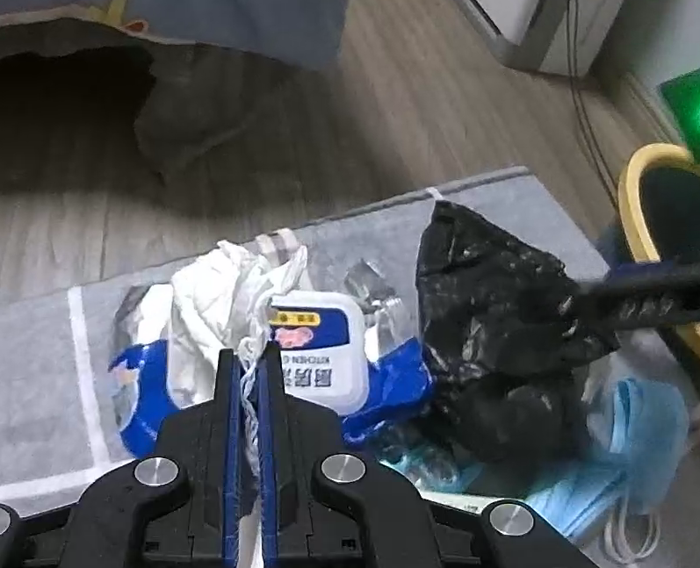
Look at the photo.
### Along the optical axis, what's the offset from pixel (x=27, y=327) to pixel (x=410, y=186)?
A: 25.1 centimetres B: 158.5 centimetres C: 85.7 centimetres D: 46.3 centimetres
D

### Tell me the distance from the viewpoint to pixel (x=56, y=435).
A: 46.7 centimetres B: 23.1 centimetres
B

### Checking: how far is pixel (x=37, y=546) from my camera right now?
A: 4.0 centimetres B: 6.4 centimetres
B

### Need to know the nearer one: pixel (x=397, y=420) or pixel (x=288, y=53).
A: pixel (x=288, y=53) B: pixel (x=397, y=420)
B

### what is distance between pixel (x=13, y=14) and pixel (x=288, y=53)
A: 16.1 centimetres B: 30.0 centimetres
B

